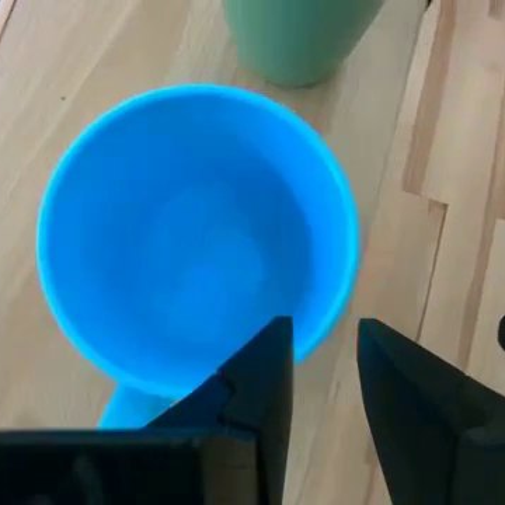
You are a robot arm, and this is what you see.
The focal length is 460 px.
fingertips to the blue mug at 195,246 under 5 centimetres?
no
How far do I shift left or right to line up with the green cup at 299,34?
Just about 0.5 centimetres to the left.
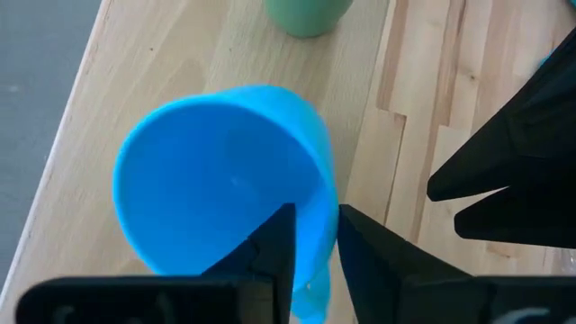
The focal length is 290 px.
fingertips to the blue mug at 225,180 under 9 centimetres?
yes
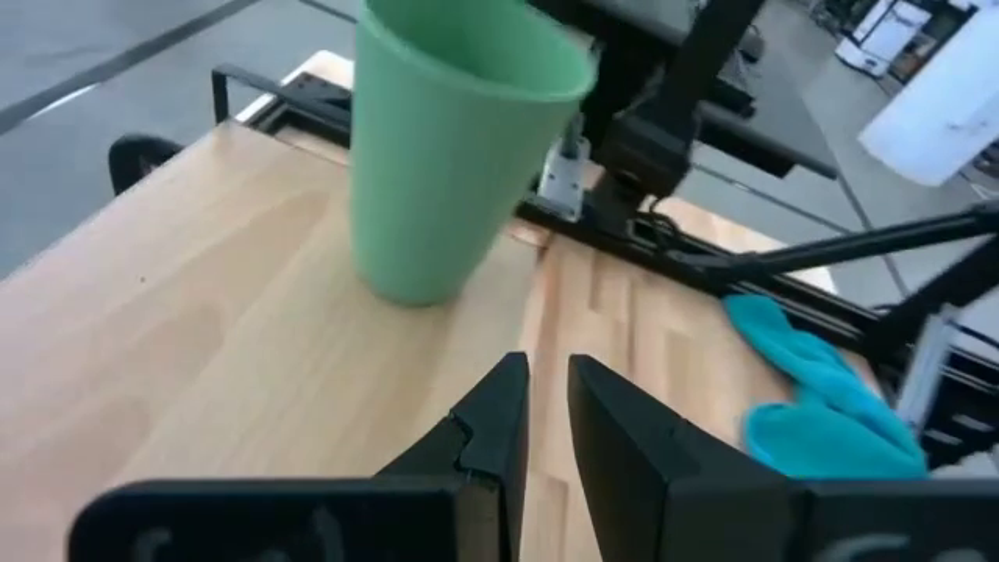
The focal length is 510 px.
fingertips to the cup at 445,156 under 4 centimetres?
no
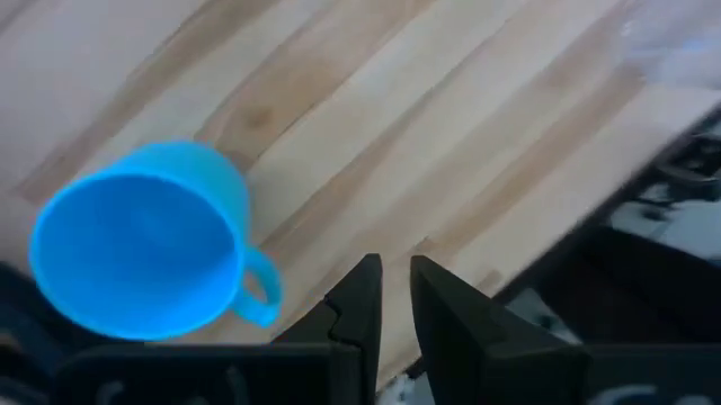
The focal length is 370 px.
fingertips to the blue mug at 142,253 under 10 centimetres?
no
